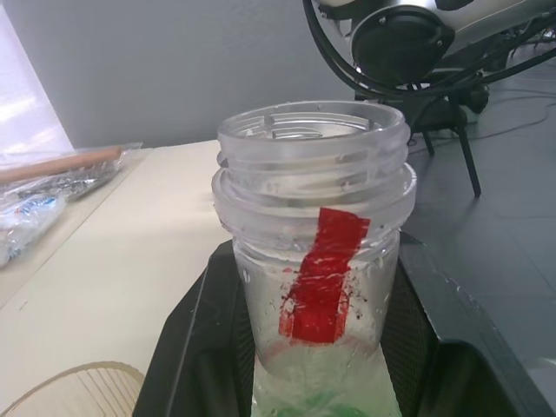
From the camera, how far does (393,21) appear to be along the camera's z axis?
232 millimetres

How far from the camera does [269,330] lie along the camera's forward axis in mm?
67

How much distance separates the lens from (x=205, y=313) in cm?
6.2

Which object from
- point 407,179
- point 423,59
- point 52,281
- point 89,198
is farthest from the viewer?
point 89,198

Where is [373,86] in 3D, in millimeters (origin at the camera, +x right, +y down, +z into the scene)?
(74, -95, 264)

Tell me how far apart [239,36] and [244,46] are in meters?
0.017

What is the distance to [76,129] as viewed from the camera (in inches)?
30.07

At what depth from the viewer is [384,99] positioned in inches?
10.89

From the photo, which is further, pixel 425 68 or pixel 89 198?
pixel 89 198

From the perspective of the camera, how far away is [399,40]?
0.240 m

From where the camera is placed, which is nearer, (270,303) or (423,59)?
(270,303)

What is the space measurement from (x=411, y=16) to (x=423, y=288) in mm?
231

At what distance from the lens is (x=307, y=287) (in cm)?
6.1

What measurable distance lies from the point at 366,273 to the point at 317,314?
0.012m

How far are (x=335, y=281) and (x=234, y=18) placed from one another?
1.988 ft

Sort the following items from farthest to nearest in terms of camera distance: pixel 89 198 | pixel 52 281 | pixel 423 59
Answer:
pixel 89 198, pixel 52 281, pixel 423 59

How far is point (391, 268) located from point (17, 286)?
398mm

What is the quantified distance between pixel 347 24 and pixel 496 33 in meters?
0.111

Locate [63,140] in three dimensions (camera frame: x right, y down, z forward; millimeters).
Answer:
(-509, -165, 810)

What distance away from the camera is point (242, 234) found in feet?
0.204

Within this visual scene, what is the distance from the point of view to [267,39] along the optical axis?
0.570 metres

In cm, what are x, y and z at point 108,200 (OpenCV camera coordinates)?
(-23.8, -1.3, 47.9)

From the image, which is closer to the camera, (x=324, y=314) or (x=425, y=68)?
(x=324, y=314)
